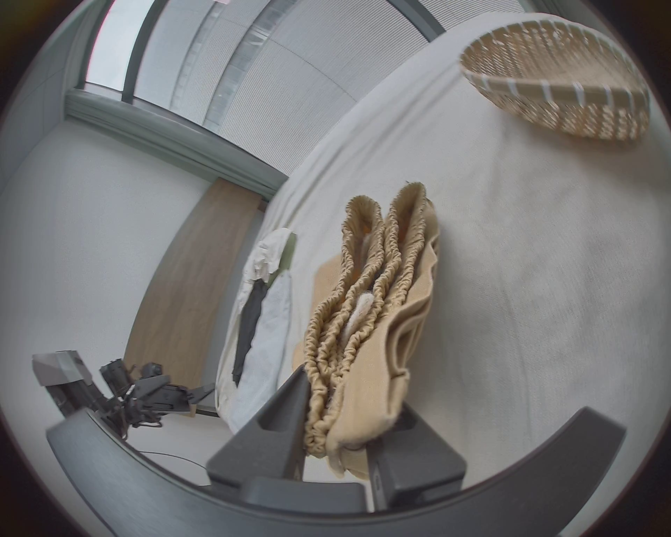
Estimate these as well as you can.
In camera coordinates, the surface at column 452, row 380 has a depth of 12 centimetres.
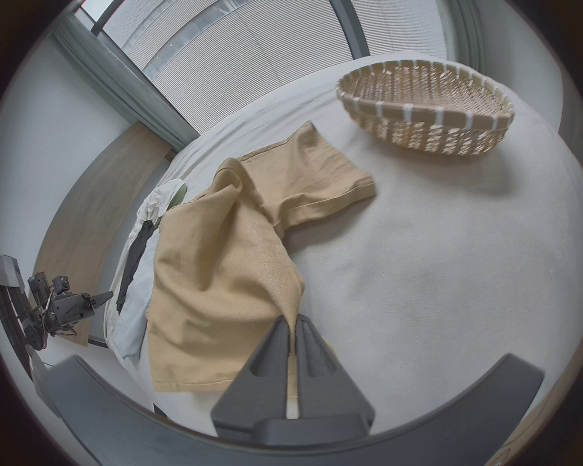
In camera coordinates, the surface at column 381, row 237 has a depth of 14 centimetres.
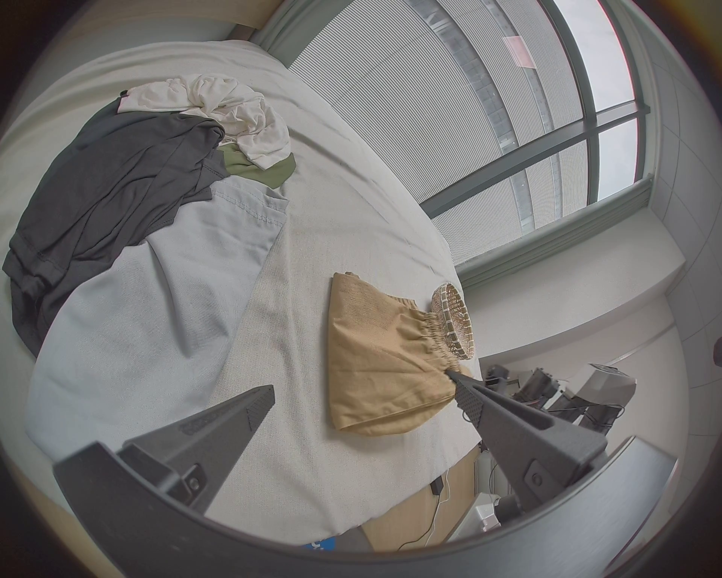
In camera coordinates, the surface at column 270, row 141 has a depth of 29 centimetres.
